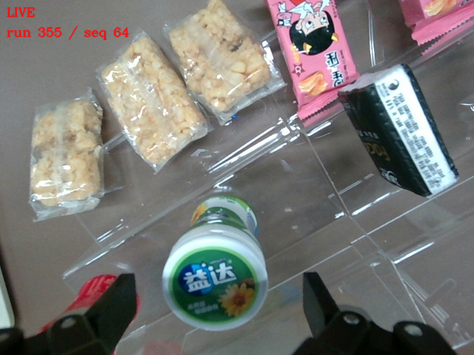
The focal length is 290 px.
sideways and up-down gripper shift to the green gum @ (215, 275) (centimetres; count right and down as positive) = [-0.3, -0.5]
